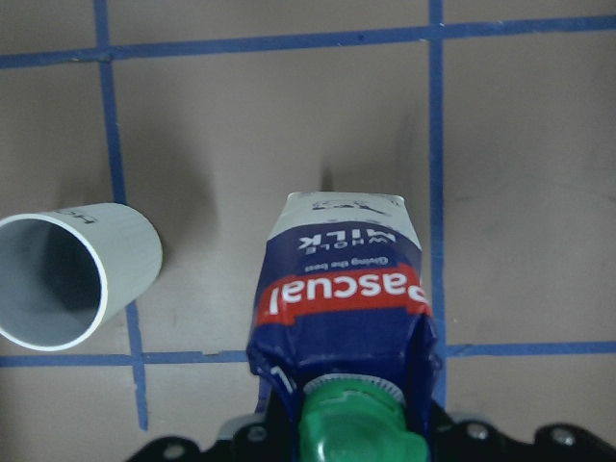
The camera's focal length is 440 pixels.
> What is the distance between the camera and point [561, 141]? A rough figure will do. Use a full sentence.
The distance from the camera to point [561, 141] is 32 cm.
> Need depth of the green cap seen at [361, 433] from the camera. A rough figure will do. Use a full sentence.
The green cap seen at [361, 433] appears at a camera distance of 12 cm.
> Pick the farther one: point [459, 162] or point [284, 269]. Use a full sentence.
Seen from the camera, of point [459, 162] and point [284, 269] the further one is point [459, 162].
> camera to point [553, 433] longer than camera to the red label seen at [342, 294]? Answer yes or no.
No.
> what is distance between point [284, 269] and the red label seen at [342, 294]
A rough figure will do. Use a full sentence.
A straight line from point [284, 269] to the red label seen at [342, 294] would be 3 cm long.
